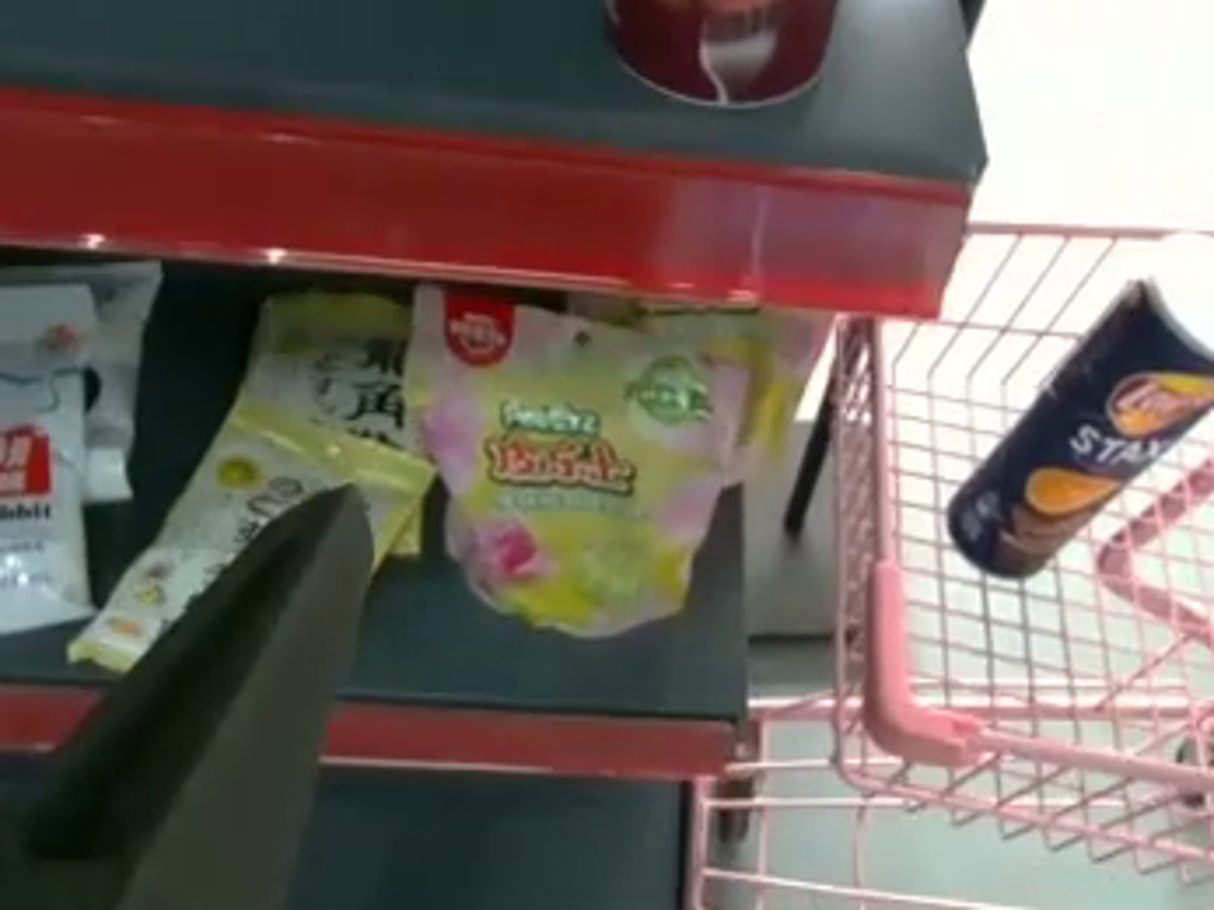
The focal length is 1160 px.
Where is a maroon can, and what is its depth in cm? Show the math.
Location: (725, 1)
Edge pixels: (610, 21), (834, 21)
Span in the image = 834 - 610 = 224 px
True span ≈ 6.0 cm
Depth = focal length × true span / span in the image = 1160 × 6.0 / 224 = 31.1 cm
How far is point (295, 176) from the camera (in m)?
0.305
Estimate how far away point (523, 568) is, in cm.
65.0
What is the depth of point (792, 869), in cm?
115.1
